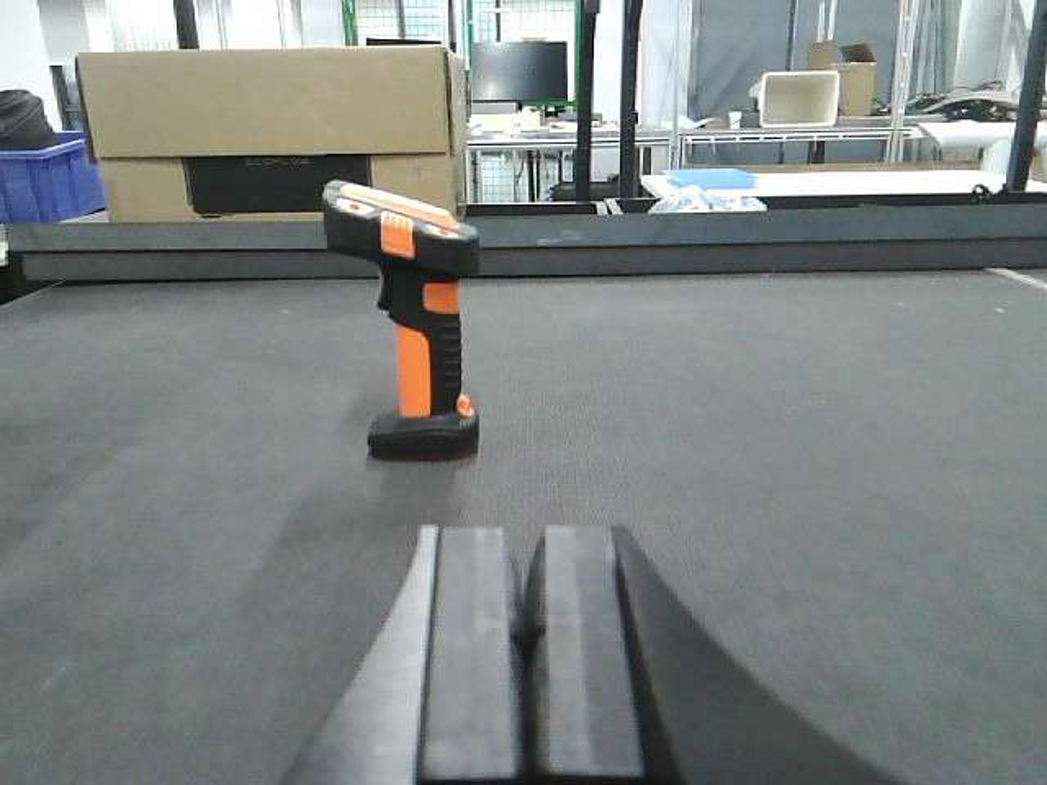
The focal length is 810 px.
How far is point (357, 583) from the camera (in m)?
0.408
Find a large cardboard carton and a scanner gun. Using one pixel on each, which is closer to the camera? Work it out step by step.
Large cardboard carton: at (264, 107), depth: about 97.7 cm
Scanner gun: at (429, 350), depth: about 50.3 cm
Depths: 50.3 < 97.7
Closer to the camera: scanner gun
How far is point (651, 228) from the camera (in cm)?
100.3
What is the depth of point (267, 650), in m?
0.359
